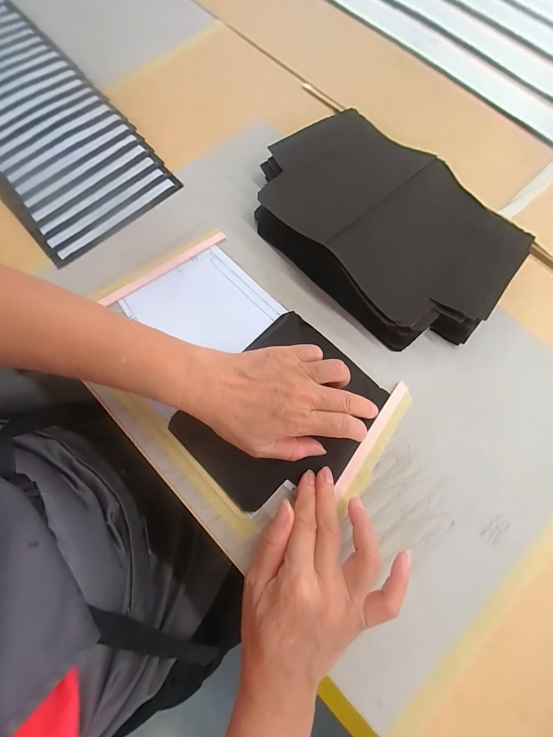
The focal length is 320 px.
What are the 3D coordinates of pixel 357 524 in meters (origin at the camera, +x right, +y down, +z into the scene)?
(0.065, 0.124, 0.253)

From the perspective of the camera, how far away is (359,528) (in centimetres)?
25.0

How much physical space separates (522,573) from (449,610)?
0.07m

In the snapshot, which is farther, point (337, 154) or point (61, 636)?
point (337, 154)

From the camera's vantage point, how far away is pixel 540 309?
13.31 inches

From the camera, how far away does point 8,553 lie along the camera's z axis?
0.20 m

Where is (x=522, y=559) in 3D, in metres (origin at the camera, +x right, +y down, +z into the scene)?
(0.213, 0.165, 0.276)

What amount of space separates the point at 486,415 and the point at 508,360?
65 millimetres

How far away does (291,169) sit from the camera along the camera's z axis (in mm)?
361

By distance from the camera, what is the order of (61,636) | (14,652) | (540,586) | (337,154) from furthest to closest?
(337,154) → (540,586) → (61,636) → (14,652)

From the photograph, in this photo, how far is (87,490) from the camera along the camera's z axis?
1.049 feet

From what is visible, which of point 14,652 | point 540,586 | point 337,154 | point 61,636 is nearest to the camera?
point 14,652

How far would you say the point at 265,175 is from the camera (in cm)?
37.3

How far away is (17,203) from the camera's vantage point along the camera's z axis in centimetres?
36.5

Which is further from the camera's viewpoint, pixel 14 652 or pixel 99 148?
pixel 99 148

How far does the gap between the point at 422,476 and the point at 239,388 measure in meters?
0.19

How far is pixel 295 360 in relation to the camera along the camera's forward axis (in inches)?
10.82

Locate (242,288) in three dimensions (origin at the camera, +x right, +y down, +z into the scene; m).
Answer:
(-0.037, -0.087, 0.347)

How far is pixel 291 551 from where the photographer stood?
0.24m

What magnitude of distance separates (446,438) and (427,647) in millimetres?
169

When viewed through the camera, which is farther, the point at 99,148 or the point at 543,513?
the point at 99,148

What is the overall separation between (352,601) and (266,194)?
0.39 metres

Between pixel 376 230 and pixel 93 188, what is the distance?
33.2 centimetres
